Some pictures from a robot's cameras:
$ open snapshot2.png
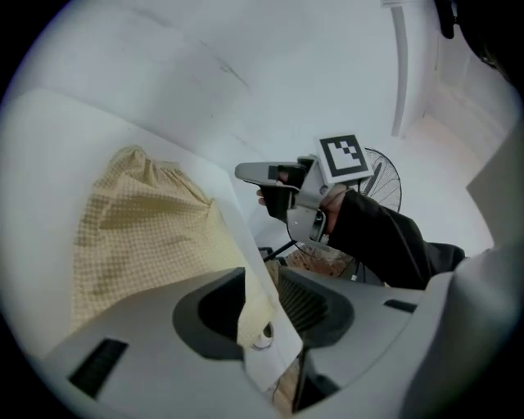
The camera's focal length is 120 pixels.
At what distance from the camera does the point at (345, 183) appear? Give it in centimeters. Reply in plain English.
The depth is 13.7 cm.
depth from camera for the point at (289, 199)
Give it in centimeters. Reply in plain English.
The camera is 18.1 cm from the point at (289, 199).
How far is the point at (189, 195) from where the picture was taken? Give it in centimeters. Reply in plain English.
It's roughly 23.1 cm from the lens.
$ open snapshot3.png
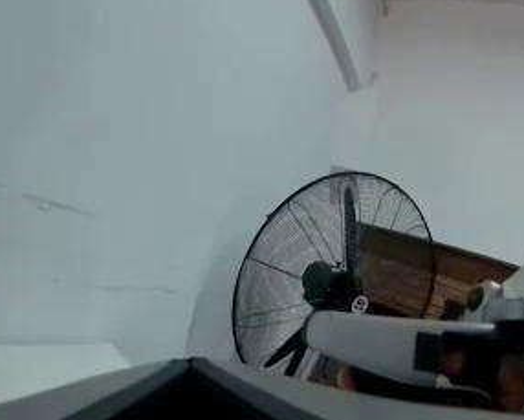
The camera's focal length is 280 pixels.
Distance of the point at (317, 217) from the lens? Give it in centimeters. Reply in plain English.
I'd estimate 85.1 cm.
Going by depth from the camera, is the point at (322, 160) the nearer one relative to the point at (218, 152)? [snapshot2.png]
Yes
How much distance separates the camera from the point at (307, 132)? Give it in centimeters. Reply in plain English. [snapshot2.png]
53.5 cm or so.
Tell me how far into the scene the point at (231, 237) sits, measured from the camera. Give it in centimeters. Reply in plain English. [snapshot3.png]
Around 89.5 cm.
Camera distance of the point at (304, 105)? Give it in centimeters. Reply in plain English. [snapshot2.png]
Around 41.4 cm.
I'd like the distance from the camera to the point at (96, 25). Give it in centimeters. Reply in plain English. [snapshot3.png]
Looks like 40.0 cm.
